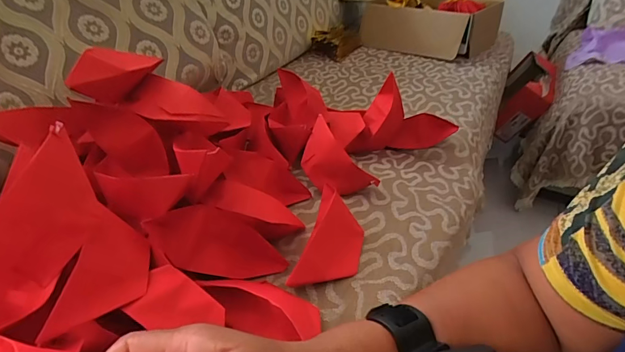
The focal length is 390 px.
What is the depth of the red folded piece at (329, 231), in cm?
48.2
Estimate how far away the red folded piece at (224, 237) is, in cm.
45.8
